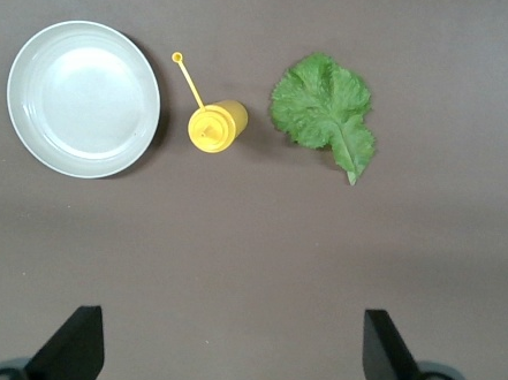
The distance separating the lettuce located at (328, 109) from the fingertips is forty-two centimetres.
